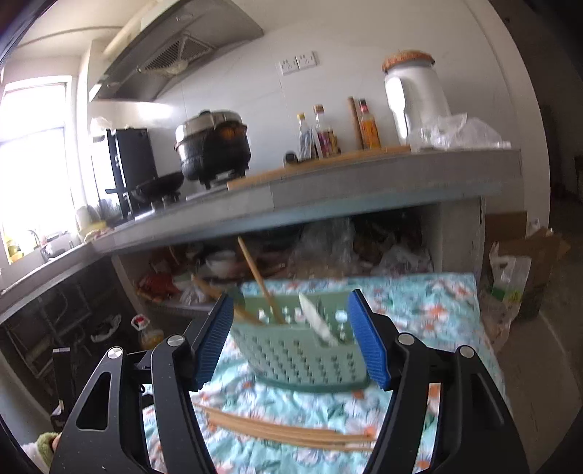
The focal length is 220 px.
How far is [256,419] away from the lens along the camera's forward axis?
238 millimetres

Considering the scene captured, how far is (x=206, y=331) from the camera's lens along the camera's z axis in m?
0.083

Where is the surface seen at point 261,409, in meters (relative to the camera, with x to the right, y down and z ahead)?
(-0.040, 0.242, 0.254)

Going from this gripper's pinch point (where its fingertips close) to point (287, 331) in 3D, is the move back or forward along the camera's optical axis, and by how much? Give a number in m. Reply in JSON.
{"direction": "forward", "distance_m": 0.093}

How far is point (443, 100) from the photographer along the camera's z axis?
0.508m

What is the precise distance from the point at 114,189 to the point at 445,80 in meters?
1.514

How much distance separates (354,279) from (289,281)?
187mm

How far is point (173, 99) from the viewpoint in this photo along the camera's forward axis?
106.1cm

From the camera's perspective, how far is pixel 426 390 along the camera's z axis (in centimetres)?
4.8

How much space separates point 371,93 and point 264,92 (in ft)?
1.651

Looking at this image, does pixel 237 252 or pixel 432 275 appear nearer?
pixel 432 275

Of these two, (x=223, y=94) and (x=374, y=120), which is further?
(x=223, y=94)

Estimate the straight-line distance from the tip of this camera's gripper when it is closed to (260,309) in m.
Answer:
0.184

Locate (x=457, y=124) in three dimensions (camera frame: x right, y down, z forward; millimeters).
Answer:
(367, -255, 336)

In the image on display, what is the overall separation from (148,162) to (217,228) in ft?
3.498

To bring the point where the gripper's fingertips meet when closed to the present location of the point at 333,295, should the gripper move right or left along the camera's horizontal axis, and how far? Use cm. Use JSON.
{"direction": "right", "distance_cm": 5.4}

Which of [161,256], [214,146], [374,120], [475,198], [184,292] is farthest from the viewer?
[161,256]

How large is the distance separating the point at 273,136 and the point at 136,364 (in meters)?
1.065

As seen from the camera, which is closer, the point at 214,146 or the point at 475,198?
the point at 475,198

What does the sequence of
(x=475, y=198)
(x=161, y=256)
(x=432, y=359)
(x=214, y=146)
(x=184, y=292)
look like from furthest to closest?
(x=161, y=256) > (x=184, y=292) > (x=214, y=146) > (x=475, y=198) > (x=432, y=359)

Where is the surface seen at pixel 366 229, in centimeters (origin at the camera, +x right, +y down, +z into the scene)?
(29.0, -4.2, 81.2)

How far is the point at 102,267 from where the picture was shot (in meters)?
1.025

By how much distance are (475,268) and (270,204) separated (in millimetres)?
548

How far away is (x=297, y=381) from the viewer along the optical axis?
0.264 m

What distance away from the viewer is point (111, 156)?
942 mm

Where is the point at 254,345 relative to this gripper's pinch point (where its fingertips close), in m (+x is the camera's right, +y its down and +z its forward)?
(-0.045, 0.094, 0.128)

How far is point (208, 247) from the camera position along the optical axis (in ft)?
4.211
